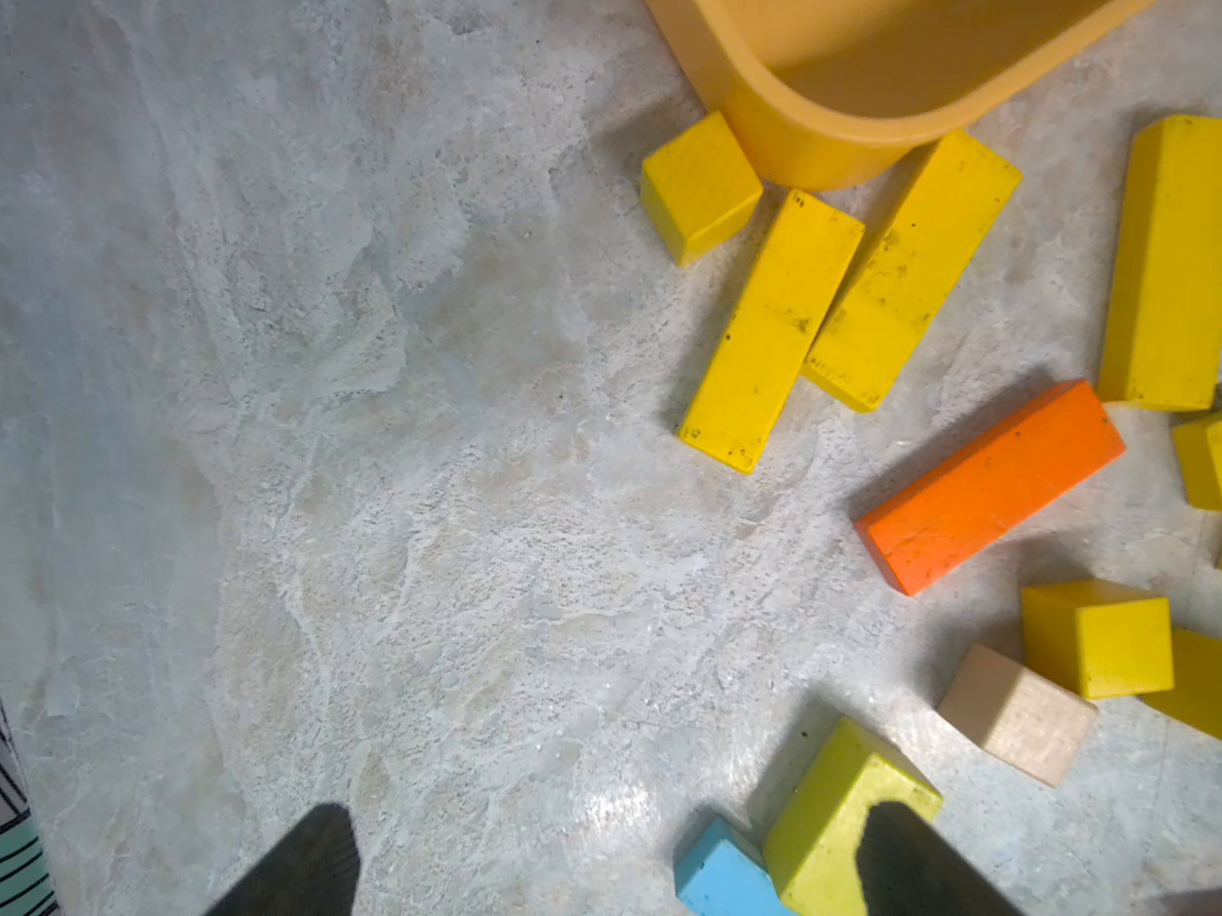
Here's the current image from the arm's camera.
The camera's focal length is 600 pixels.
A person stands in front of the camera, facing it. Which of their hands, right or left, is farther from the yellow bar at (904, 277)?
Right

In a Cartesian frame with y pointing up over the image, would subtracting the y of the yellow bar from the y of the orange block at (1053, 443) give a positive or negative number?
Negative

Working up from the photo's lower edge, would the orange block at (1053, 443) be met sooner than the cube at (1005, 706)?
No

